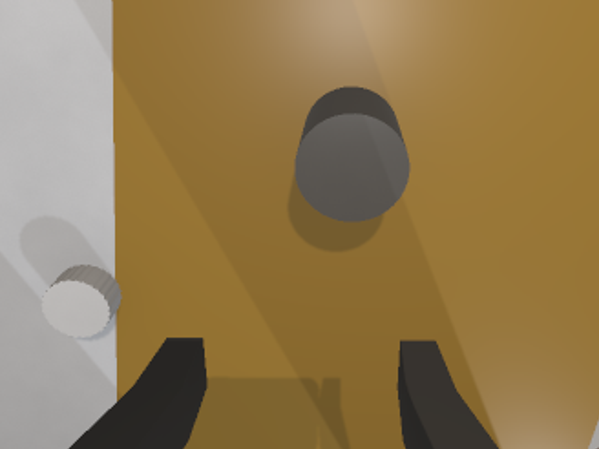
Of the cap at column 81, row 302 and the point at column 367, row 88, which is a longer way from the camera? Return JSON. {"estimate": "cap at column 81, row 302"}
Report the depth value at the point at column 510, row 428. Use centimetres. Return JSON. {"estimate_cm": 34.4}
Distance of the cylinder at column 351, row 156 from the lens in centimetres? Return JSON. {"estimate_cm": 22.4}
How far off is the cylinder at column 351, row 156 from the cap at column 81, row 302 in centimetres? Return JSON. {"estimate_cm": 16.7}
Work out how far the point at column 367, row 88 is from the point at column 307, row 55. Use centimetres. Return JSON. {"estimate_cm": 3.2}
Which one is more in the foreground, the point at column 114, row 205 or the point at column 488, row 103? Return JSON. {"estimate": "point at column 488, row 103"}
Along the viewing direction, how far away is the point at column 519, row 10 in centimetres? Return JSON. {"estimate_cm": 24.2}
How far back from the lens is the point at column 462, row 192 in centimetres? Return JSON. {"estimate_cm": 28.2}
